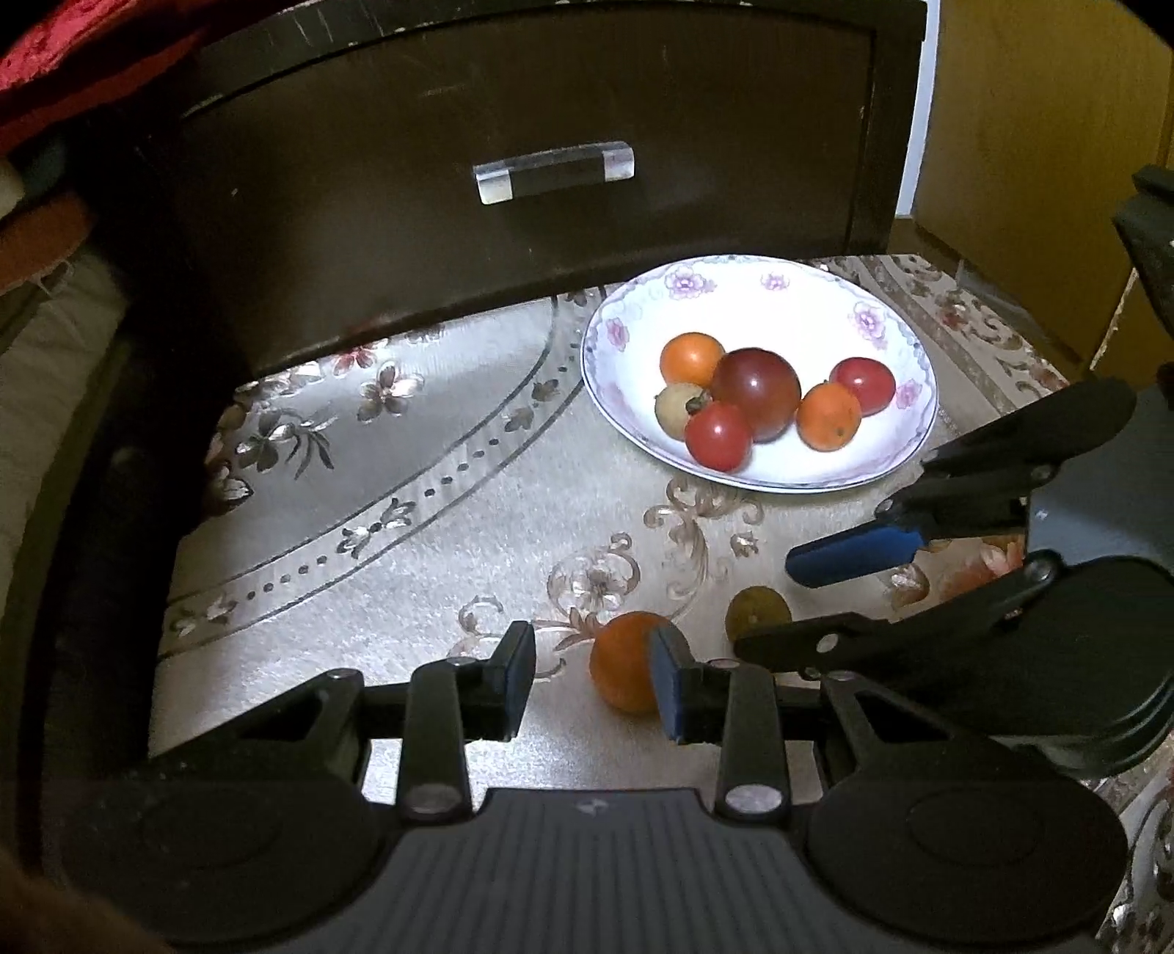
> Estimate the large dark red tomato at (752, 379)'s real width, not how big it looks in the image. (Unit: mm) A rough figure will do.
40 millimetres.
> Depth to the large dark red tomato at (752, 379), please. (Unit: mm) A rough figure will do.
218 millimetres.
> Not the pixel distance, the real one: how far is the large dark red tomato at (752, 379) from the metal handle at (593, 164) in mm? A rough figure will do.
153 millimetres.
> How far into the scene is the orange fruit at (829, 415), counting from the camera in mm? A rough figure will do.
220 millimetres.
> For this image, determine the depth of the white flowered plate at (792, 310). (Unit: mm) A rough figure will do.
291 millimetres.
